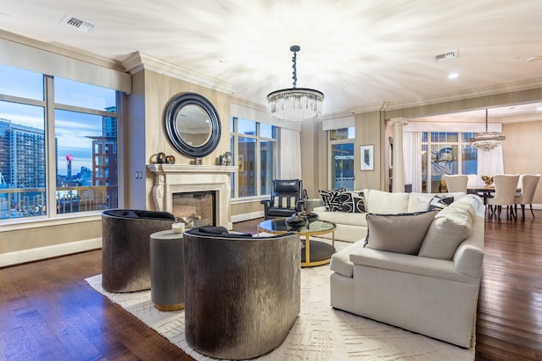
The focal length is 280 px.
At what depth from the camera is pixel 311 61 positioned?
4239 millimetres

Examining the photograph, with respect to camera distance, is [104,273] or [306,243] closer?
[104,273]

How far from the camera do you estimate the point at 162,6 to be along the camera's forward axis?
2867mm

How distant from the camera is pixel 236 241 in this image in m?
1.71

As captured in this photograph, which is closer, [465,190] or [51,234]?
[51,234]

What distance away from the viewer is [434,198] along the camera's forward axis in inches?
157

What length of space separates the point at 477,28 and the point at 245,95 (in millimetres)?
4095

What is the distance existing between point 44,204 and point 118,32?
2.55 m

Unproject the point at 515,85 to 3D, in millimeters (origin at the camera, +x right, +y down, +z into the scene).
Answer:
(4600, -1789, 5217)

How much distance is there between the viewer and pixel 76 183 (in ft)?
13.9

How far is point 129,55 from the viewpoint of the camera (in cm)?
412

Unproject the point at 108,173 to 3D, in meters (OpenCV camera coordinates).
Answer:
(-2.62, -0.11, 4.52)

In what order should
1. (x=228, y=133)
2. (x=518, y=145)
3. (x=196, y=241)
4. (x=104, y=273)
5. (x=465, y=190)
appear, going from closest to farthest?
(x=196, y=241)
(x=104, y=273)
(x=228, y=133)
(x=465, y=190)
(x=518, y=145)

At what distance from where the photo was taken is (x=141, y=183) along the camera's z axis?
4.35 m

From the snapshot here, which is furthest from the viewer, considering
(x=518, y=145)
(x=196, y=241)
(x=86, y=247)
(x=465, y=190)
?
(x=518, y=145)

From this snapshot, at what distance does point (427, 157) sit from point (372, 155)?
3458 mm

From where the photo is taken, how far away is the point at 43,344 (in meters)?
1.92

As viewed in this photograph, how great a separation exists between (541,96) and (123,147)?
7.48 metres

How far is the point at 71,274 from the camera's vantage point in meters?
3.24

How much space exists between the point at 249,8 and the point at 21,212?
12.8 feet

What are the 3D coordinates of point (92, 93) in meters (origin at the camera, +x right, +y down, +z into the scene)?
(-2.78, -1.36, 4.37)

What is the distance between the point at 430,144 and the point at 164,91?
8.43m

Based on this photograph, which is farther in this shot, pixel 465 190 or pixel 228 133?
pixel 465 190
